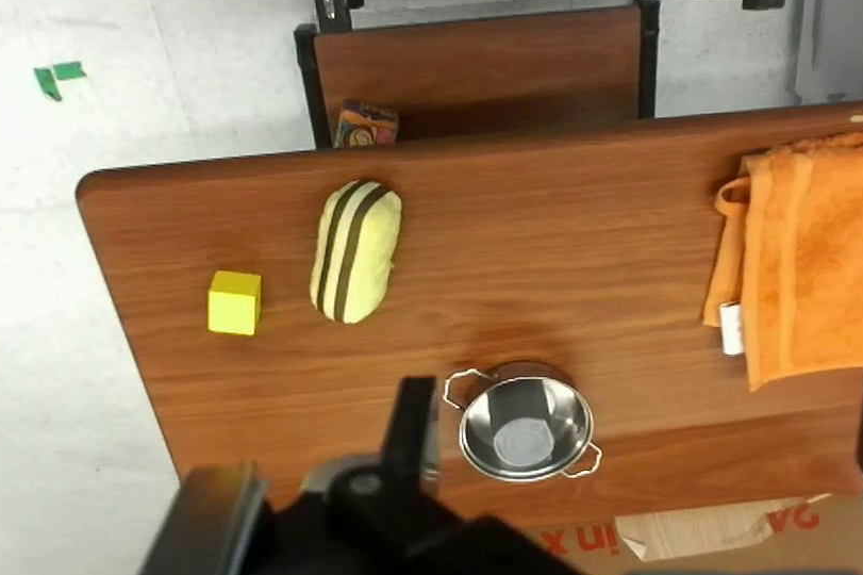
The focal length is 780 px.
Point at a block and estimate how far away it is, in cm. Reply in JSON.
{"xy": [236, 288], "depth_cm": 50.9}
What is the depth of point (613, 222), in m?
0.533
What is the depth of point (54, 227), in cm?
125.0
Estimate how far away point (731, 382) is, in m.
0.620
